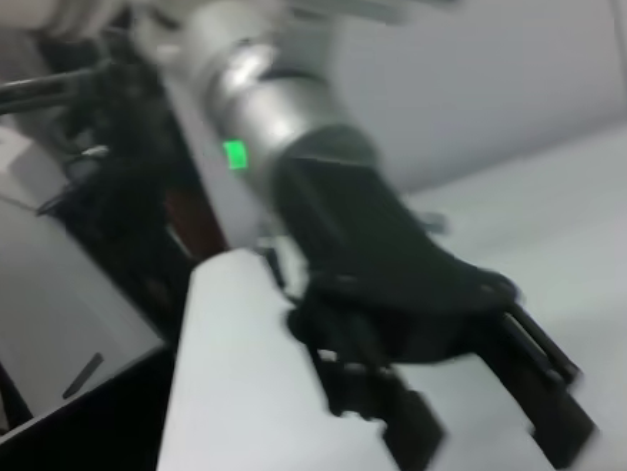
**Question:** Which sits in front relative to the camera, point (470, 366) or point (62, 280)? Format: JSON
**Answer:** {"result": "point (470, 366)"}

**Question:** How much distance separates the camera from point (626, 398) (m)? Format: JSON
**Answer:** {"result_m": 0.406}

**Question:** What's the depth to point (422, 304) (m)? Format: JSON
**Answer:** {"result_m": 0.290}

